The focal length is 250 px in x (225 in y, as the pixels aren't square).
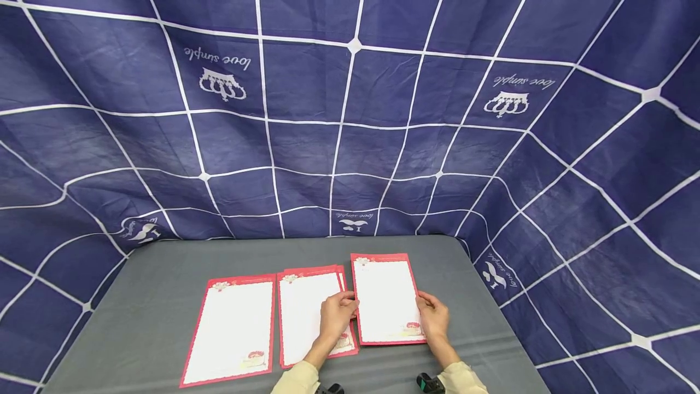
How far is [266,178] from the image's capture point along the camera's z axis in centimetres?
65.3

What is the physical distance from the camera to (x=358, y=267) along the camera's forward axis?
26.87 inches

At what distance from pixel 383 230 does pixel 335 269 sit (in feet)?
0.71

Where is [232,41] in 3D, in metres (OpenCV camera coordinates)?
(-0.192, -0.271, 0.395)

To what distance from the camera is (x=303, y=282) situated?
2.254 feet

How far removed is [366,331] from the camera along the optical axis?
1.843 ft

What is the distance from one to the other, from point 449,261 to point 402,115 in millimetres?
550

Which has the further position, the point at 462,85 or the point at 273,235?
the point at 273,235

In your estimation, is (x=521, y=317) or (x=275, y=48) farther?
(x=521, y=317)

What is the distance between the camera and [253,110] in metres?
0.49

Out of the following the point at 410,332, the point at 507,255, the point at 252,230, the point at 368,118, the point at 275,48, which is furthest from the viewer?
the point at 252,230

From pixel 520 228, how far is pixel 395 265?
13.11 inches

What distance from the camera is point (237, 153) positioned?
0.57 m

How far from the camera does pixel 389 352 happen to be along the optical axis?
0.58 meters

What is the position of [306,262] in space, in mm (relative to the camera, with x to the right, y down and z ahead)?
(-143, 217, 747)

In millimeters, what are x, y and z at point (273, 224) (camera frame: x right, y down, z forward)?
(-238, 90, 738)

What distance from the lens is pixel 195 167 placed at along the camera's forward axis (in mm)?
542

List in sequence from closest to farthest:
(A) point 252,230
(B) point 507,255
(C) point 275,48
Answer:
(C) point 275,48, (B) point 507,255, (A) point 252,230

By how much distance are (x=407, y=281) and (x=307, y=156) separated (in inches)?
17.78

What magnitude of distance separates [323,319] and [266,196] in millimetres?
361

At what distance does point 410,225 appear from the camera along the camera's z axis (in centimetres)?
85.3

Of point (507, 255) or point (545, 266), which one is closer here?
point (545, 266)

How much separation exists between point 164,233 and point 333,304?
0.56 meters
